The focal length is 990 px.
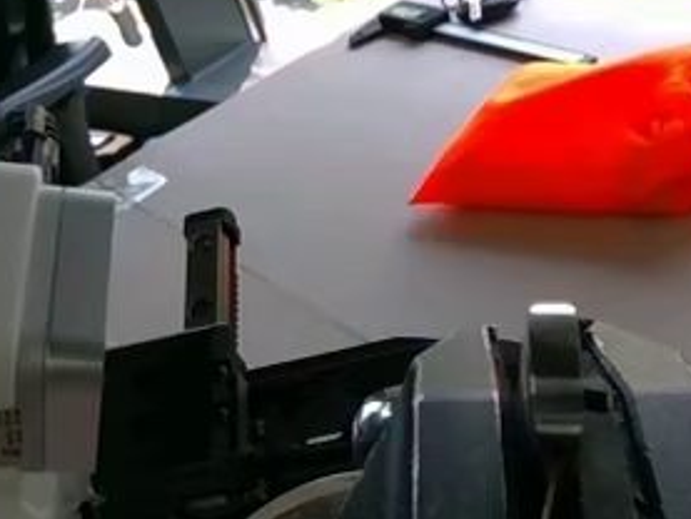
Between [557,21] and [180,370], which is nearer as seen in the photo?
[180,370]

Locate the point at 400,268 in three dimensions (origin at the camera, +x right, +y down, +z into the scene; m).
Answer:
(0.031, 0.005, 0.531)

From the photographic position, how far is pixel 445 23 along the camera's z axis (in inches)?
31.00

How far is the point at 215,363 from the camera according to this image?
22.5 cm

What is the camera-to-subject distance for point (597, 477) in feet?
0.227

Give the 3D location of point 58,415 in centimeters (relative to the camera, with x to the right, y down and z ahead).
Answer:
(-5.2, 2.9, 18.5)

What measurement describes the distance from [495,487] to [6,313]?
5.17 inches

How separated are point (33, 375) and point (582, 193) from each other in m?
0.373

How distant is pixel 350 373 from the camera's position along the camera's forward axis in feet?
0.750

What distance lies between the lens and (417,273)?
52.2cm

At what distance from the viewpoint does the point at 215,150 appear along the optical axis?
0.747 meters

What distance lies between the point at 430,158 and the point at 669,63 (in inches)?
6.90

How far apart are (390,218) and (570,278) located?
13.3 centimetres

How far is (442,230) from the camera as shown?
0.548 meters

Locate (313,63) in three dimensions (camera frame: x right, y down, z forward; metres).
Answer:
(-0.024, -0.159, 0.817)

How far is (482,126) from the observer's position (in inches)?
21.48

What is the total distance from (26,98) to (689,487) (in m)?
1.043

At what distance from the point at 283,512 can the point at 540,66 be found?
442mm

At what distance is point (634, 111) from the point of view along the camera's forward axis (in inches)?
19.17
